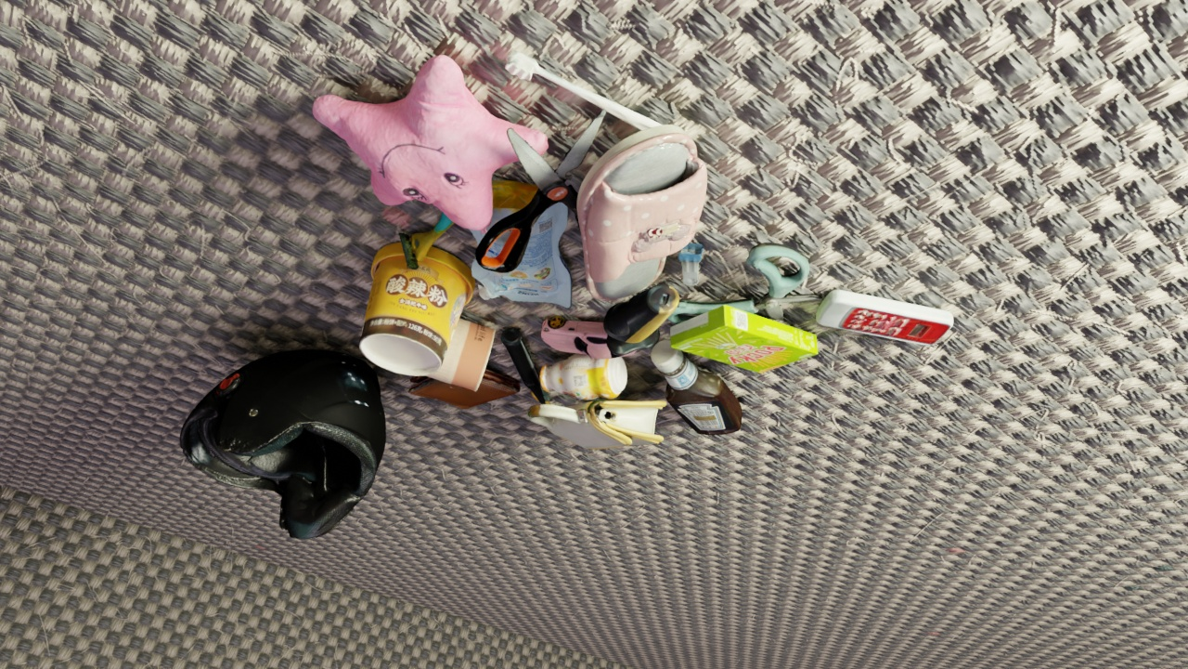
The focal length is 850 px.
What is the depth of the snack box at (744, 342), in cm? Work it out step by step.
Endpoints: (683, 321), (810, 356)
Real span ≈ 14.7 cm
Span in the image = √((810 − 683)² + (356 − 321)²) = 132 px
Depth = focal length × real span ÷ span in the image = 850 × 14.7 ÷ 132 = 94.7 cm
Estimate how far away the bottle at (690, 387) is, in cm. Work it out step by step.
Endpoints: (654, 345), (735, 432)
Real span ≈ 15.3 cm
Span in the image = √((735 − 654)² + (432 − 345)²) = 119 px
Depth = focal length × real span ÷ span in the image = 850 × 15.3 ÷ 119 = 109.3 cm
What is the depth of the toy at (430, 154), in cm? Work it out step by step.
Endpoints: (320, 96), (485, 229)
Real span ≈ 18.5 cm
Span in the image = √((485 − 320)² + (229 − 96)²) = 212 px
Depth = focal length × real span ÷ span in the image = 850 × 18.5 ÷ 212 = 74.2 cm
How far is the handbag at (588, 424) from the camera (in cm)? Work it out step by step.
Endpoints: (528, 419), (657, 419)
Real span ≈ 17.1 cm
Span in the image = 657 − 528 = 129 px
Depth = focal length × real span ÷ span in the image = 850 × 17.1 ÷ 129 = 112.7 cm
